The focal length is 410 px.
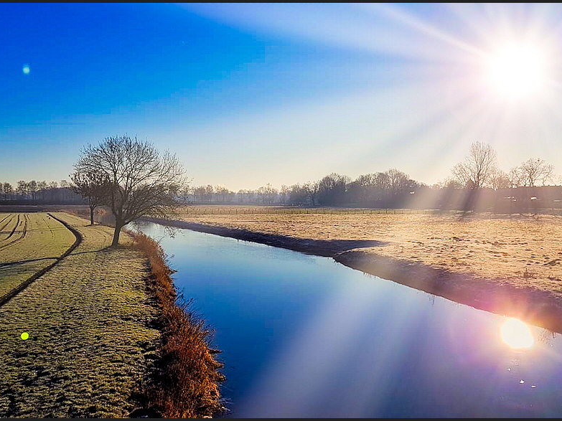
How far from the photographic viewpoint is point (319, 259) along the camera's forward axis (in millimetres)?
33188

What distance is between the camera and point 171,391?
947 centimetres

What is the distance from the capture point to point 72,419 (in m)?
7.87

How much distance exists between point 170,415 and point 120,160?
2948cm

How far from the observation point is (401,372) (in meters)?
12.0

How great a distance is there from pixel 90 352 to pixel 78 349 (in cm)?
45

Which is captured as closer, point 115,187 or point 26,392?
point 26,392

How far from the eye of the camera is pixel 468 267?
23.3 meters

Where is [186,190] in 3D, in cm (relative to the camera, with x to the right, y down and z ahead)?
(-846, -177, 3638)

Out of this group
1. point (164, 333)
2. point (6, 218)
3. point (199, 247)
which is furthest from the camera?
point (6, 218)

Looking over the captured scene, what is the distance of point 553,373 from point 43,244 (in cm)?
3729

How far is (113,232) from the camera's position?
48.9 metres

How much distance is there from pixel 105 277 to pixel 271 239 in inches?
982

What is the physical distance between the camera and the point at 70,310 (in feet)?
48.7

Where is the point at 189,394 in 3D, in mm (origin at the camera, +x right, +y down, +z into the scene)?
(-2179, 4344, 9661)

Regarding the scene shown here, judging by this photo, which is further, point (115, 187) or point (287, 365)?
point (115, 187)

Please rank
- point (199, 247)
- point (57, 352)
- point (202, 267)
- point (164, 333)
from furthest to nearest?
point (199, 247), point (202, 267), point (164, 333), point (57, 352)

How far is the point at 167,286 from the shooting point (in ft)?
67.7

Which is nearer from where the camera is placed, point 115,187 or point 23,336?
point 23,336

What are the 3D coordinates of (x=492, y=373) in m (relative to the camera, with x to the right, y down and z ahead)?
(6.05, 4.69, 11.92)

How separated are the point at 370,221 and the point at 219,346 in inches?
2084

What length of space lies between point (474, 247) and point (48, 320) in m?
28.6

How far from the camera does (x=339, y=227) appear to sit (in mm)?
53562
